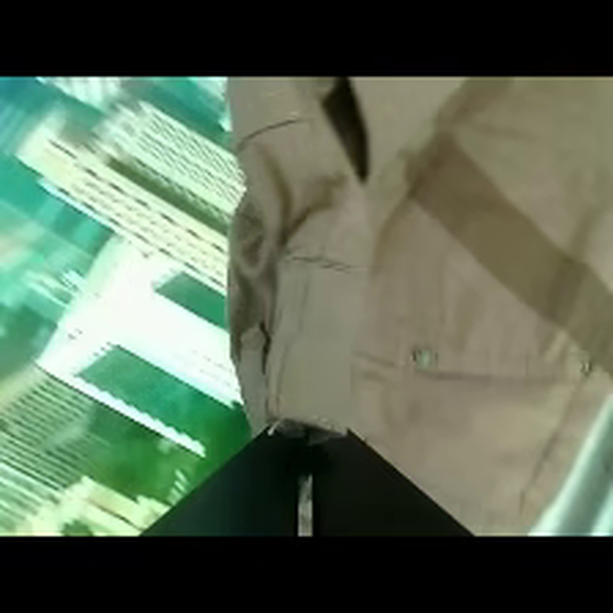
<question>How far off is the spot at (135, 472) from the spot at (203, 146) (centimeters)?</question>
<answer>15.5</answer>
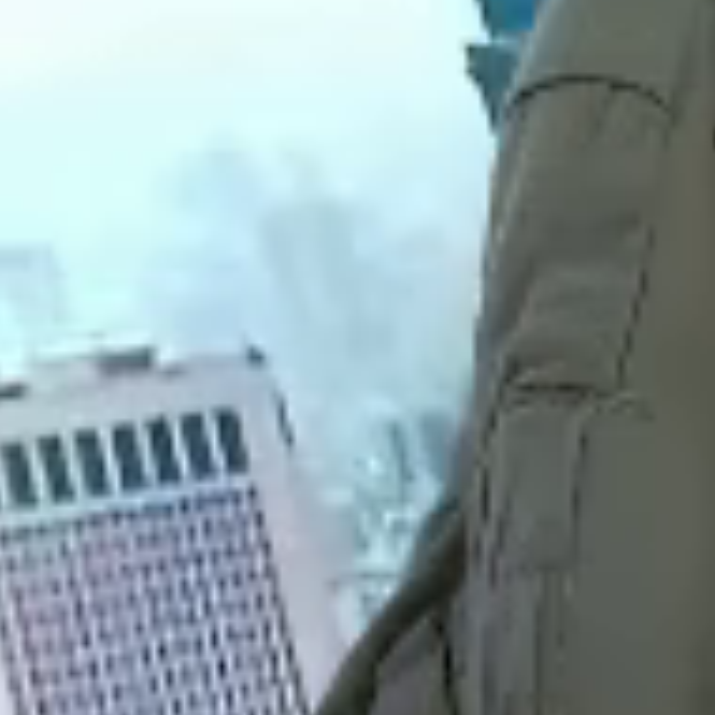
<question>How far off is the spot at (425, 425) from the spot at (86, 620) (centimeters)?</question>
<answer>5.3</answer>
